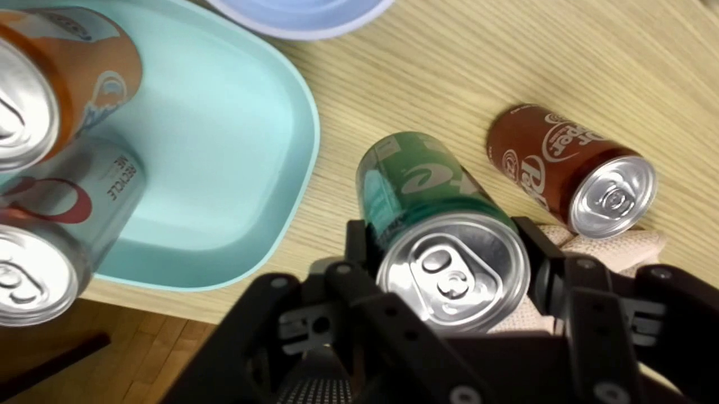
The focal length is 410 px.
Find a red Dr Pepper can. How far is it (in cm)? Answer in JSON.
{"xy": [582, 174], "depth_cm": 22.8}
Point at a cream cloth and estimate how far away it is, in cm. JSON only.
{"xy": [625, 251], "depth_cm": 35.9}
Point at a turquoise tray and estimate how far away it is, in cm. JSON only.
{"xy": [218, 121], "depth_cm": 27.2}
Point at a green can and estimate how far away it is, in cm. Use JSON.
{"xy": [415, 184], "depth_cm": 15.4}
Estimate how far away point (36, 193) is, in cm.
18.2
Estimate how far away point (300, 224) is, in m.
0.324
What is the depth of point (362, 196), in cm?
18.6
